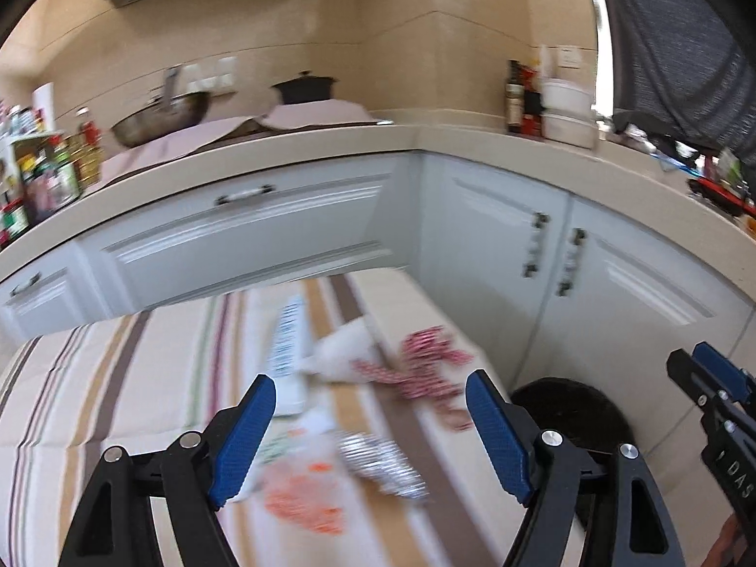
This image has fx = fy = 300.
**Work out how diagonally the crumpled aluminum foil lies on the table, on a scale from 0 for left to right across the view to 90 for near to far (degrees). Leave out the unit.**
35

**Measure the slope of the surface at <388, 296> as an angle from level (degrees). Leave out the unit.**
0

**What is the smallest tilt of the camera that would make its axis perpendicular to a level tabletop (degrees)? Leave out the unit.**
59

